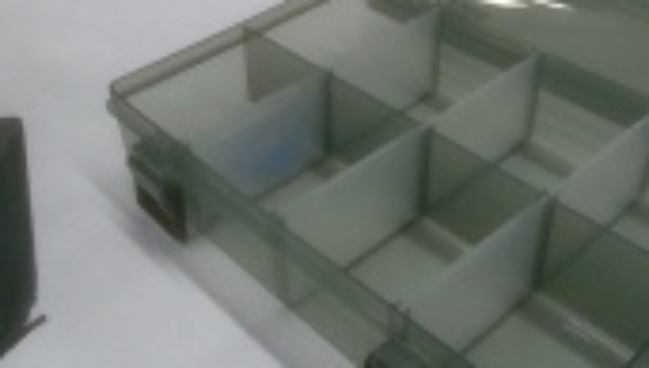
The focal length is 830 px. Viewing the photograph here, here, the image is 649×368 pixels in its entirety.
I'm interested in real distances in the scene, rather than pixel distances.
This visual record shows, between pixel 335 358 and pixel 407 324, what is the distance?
0.050 m

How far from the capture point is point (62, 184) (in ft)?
1.052

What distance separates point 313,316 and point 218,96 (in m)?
0.117

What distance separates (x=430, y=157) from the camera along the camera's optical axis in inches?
11.02

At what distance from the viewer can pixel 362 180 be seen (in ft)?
0.865

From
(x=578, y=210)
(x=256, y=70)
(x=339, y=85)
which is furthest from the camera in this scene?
(x=256, y=70)

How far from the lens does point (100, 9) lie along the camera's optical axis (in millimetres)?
429

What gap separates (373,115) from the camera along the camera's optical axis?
0.962 feet

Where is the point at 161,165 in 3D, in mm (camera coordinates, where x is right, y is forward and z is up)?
(-56, 278, 7)

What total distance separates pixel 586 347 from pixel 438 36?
0.140 metres

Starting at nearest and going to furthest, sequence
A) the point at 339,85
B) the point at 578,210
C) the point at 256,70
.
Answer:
the point at 578,210, the point at 339,85, the point at 256,70

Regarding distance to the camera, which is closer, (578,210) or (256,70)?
(578,210)

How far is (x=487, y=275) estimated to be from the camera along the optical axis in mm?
242

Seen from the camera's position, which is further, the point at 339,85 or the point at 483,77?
the point at 483,77

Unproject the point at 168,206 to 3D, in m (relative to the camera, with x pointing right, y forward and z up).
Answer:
(-0.053, 0.281, -0.007)

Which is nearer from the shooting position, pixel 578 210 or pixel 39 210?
pixel 578 210

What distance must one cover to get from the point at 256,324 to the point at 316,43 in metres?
0.146

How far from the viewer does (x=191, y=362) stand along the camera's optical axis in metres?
0.256

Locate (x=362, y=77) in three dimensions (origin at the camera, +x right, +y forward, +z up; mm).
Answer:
(14, 320, 42)

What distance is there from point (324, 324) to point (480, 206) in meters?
0.065

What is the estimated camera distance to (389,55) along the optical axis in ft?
1.064

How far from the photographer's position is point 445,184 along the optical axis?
0.281 m

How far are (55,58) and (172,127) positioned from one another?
0.104m
